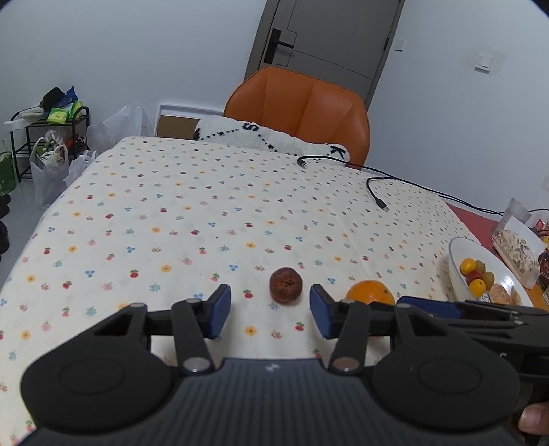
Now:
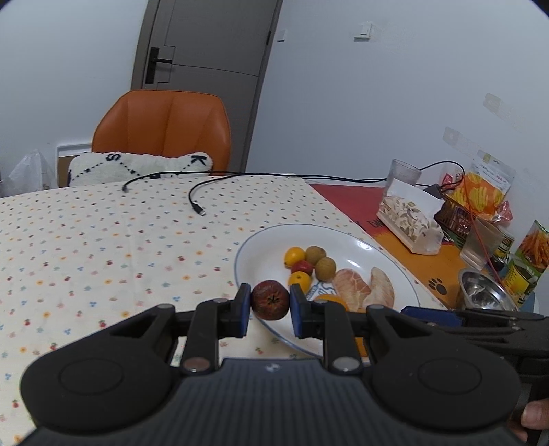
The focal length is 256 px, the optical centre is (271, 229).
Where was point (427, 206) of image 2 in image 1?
[534, 246]
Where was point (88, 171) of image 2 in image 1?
[221, 134]
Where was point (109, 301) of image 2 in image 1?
[347, 280]
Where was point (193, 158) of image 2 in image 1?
[332, 148]
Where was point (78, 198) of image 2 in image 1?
[252, 160]
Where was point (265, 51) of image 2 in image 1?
[381, 57]
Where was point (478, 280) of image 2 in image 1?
out of view
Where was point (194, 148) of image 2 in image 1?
[331, 138]
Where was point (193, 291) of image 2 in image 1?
[412, 281]
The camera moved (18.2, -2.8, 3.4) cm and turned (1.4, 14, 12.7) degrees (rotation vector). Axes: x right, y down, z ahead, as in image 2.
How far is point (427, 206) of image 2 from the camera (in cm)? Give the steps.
In image 1: (534, 246)
Lens distortion: too large to triangulate
Estimated depth ≈ 43.3 cm
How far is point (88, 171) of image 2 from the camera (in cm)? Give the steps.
In image 1: (221, 134)
Lens distortion: too large to triangulate
Estimated depth ≈ 59.8 cm
